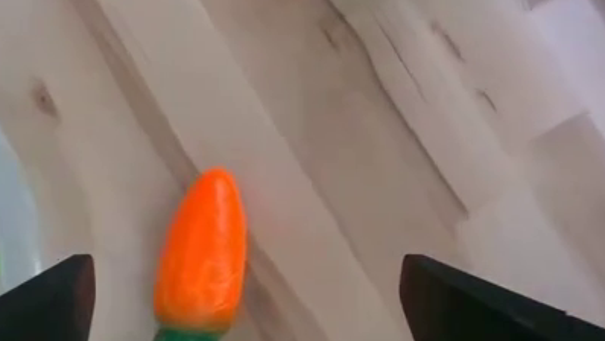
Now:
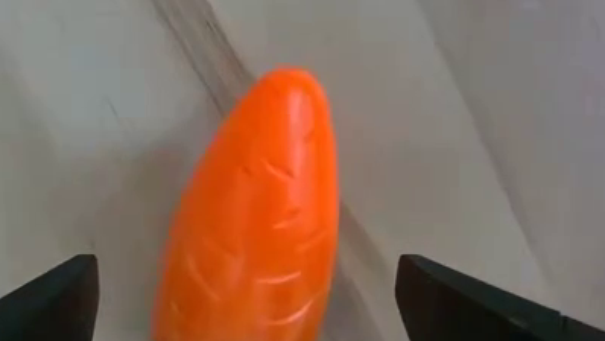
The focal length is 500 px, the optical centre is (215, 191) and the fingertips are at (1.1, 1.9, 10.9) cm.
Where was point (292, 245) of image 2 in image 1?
[220, 249]
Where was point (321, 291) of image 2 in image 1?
[237, 273]
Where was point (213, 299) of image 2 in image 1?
[182, 277]
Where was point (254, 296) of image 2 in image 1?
[201, 273]
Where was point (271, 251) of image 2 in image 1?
[214, 252]
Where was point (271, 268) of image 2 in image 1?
[209, 259]
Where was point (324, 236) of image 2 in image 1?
[237, 245]
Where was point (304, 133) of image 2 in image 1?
[224, 197]
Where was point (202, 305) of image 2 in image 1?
[177, 280]
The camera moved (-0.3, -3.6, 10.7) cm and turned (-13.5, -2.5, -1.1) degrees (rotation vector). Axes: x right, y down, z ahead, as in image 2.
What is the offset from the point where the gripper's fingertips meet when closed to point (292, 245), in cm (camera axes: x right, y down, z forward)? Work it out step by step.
In image 1: (220, 249)
Lens distortion: small
Corrected for the turn = (220, 249) rotated by (13.5, 2.5, 1.1) degrees = (242, 131)
Disparity in y = 131 - 245 = -114 px
Pixels from centre = 131 - 191 = -60 px
Depth = (focal length × move down - pixels from centre × move ahead) / disparity = (500 × (-3.6) - (-60) × 10.7) / (-114) = (-1800 - (-642)) / (-114) = -1158 / (-114) = 10.2 cm
Right of the camera = (x - centre x) × depth / focal length = (292 - 215) × 10.2 / 500 = 1.6 cm
Down from the camera = (y - centre y) × depth / focal length = (245 - 191) × 10.2 / 500 = 1.1 cm
Offset = (right, down, depth) - fingertips = (1.6, 1.1, 10.2) - (1.1, 1.9, 10.9) = (0.5, -0.8, -0.7) cm
Would the fingertips close on that exact spot? yes
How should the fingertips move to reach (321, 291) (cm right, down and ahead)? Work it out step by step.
In image 1: (237, 273)
Lens distortion: small
Corrected for the turn = (237, 273) rotated by (13.5, 2.5, 1.1) degrees = (258, 155)
Disparity in y = 155 - 291 = -136 px
Pixels from centre = 155 - 191 = -36 px
Depth = (focal length × move down - pixels from centre × move ahead) / disparity = (500 × (-3.6) - (-36) × 10.7) / (-136) = (-1800 - (-385.2)) / (-136) = -1414.8 / (-136) = 10.4 cm
Right of the camera = (x - centre x) × depth / focal length = (321 - 215) × 10.4 / 500 = 2.2 cm
Down from the camera = (y - centre y) × depth / focal length = (291 - 191) × 10.4 / 500 = 2.1 cm
Offset = (right, down, depth) - fingertips = (2.2, 2.1, 10.4) - (1.1, 1.9, 10.9) = (1.1, 0.2, -0.5) cm
Would the fingertips close on that exact spot? yes
